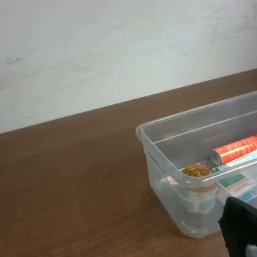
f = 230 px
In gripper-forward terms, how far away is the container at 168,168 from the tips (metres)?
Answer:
0.128 m
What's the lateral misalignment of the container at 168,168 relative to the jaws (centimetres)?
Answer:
6.0 cm right
